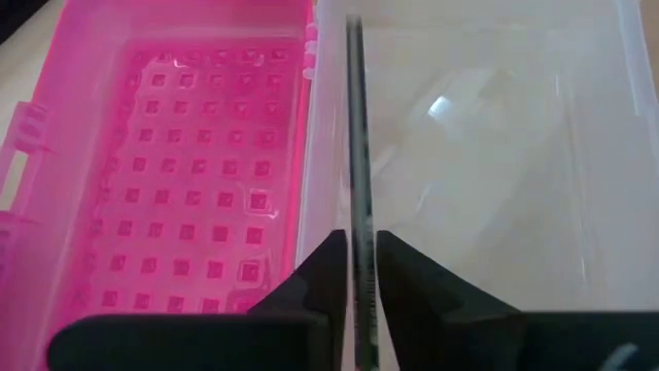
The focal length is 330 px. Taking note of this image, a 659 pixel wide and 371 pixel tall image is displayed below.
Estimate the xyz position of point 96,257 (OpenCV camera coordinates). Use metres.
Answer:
(-0.116, 0.034, 0.163)

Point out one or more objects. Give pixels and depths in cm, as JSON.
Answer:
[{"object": "thin dark pen", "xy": [357, 154], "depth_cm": 11.4}]

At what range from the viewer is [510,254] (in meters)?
0.146

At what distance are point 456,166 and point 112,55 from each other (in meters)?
0.194

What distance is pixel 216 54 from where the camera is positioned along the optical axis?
18.9 cm

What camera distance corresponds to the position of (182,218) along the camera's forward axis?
165 millimetres

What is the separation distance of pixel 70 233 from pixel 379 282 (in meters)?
0.155

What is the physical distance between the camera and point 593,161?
15.4 centimetres

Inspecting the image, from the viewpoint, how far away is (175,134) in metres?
0.179

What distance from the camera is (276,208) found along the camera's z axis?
0.162m

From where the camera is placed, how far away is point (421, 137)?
0.536 feet

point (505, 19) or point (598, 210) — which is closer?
point (598, 210)

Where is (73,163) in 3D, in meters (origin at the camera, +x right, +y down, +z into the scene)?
(-0.130, -0.013, 0.166)

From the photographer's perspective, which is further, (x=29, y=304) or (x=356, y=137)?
(x=29, y=304)

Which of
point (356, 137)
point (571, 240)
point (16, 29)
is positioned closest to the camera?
point (356, 137)

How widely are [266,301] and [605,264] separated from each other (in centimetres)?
15.3

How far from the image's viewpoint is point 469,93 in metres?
0.167

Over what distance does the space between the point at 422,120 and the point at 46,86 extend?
18.3 cm
